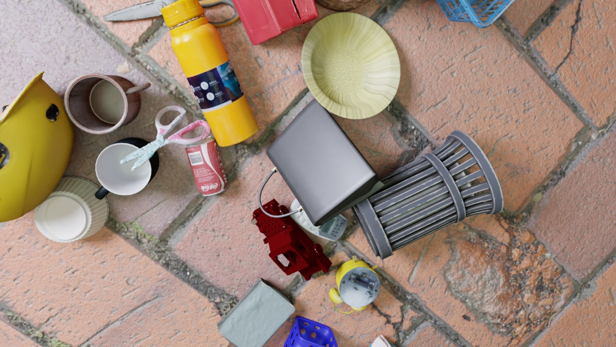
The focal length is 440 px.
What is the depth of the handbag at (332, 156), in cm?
75.9
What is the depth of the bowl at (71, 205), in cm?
75.2
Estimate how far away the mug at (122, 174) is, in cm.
73.6
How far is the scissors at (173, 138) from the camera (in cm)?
70.9
